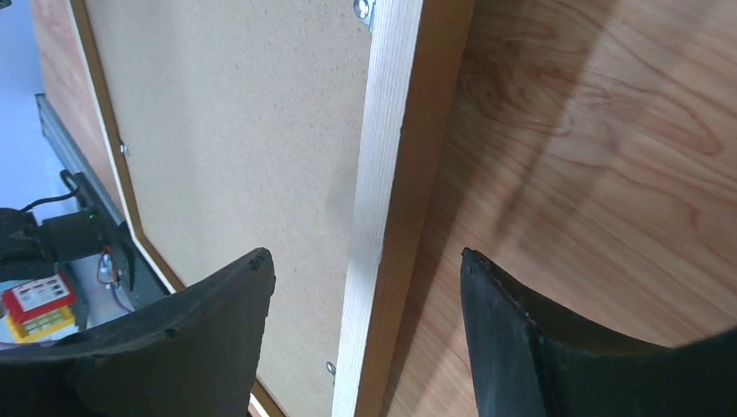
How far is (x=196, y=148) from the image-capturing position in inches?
10.29

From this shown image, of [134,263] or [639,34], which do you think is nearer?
[639,34]

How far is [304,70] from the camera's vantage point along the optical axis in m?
0.162

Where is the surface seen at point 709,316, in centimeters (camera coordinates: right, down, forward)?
(9.6, 3.1, 11.7)

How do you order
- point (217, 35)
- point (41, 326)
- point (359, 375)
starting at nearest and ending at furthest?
1. point (359, 375)
2. point (217, 35)
3. point (41, 326)

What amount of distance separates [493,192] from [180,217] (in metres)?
0.261

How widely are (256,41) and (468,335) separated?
0.141 m

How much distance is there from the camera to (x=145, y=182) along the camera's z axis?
1.218 ft

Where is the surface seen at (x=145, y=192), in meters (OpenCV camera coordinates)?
(-0.198, -0.014, 0.384)

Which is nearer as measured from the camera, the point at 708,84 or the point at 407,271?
the point at 708,84

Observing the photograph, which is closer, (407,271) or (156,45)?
(407,271)

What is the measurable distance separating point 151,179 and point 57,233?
0.295 meters

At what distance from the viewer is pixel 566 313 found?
88 millimetres

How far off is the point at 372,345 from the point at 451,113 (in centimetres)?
9.6

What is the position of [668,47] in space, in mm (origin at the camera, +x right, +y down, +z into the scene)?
(78, -42, 109)

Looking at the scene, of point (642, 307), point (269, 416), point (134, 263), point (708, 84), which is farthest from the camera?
point (134, 263)

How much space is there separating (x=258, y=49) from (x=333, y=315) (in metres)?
0.129

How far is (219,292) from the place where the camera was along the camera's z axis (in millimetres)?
105

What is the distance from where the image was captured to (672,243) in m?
0.119

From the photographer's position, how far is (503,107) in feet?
0.478

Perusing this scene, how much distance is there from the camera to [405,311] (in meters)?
0.208

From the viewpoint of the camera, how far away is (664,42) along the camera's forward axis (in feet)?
0.359

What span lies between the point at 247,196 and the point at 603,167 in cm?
17.4
